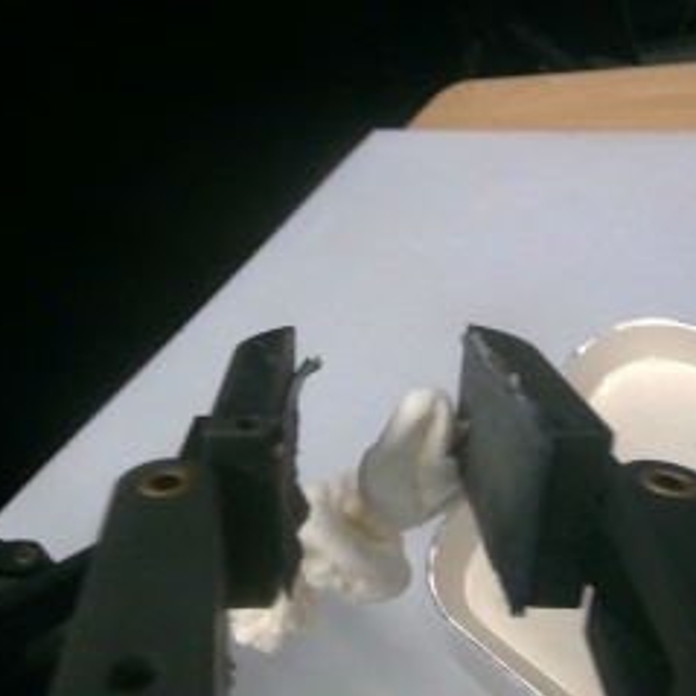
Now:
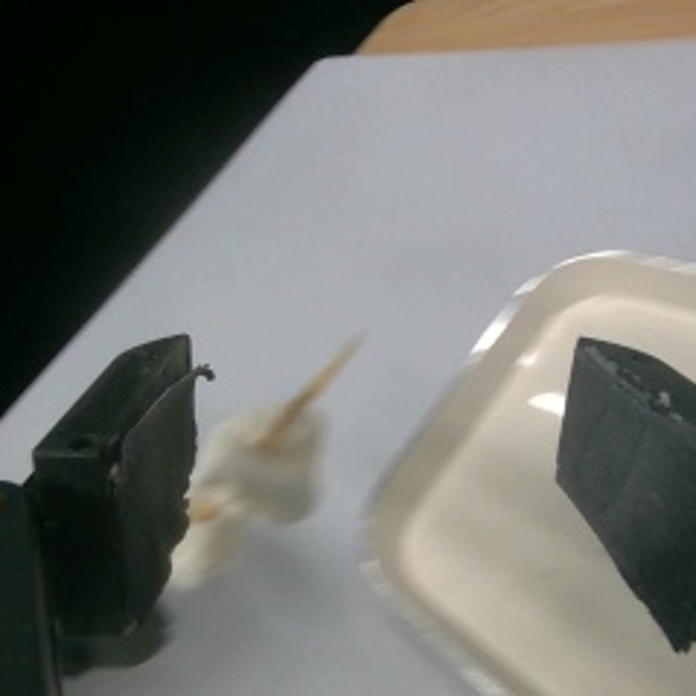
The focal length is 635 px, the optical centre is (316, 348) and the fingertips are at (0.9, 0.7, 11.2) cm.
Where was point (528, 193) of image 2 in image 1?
[580, 262]
